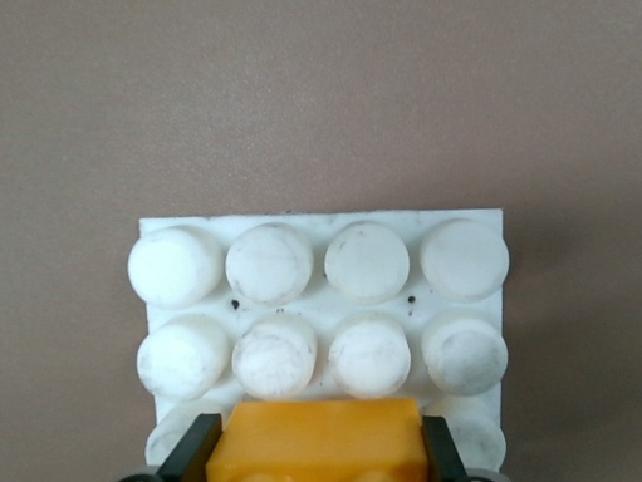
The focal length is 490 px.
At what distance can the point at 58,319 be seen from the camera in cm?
18.6

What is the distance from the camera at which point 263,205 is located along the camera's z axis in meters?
0.18

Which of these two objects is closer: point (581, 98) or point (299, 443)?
point (299, 443)

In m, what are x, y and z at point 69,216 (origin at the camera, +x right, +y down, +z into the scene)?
(-0.091, -0.009, 0.182)

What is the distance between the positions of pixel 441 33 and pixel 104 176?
0.423ft

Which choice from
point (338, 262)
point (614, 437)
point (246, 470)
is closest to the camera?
point (246, 470)

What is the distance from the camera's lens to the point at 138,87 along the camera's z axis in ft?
0.57

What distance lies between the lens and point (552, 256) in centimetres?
17.3

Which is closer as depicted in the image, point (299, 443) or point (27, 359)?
point (299, 443)

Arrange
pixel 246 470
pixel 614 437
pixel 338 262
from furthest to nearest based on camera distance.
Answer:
pixel 614 437 → pixel 338 262 → pixel 246 470

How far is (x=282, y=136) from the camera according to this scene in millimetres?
174

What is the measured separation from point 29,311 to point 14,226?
3.2cm

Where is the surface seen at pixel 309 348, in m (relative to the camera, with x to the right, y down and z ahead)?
(-0.004, 0.036, 0.163)

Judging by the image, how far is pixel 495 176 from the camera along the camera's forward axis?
0.17 meters

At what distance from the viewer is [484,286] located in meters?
0.16

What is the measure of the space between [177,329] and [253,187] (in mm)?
55

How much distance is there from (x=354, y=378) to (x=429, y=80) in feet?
0.35

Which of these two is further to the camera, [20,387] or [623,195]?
[20,387]

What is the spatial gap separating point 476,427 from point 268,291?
85 mm

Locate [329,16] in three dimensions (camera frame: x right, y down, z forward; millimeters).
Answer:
(3, -77, 169)

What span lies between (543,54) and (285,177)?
0.327 feet

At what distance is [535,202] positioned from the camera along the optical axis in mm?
171

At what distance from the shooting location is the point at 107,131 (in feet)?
0.58
